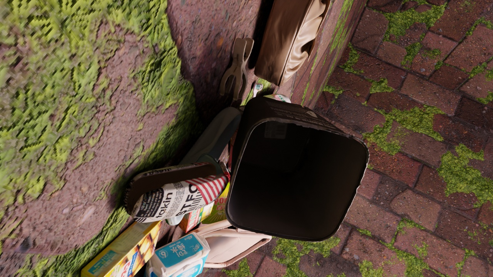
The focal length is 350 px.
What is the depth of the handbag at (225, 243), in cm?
85.4
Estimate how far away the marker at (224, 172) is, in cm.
77.1
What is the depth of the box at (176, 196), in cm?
50.6
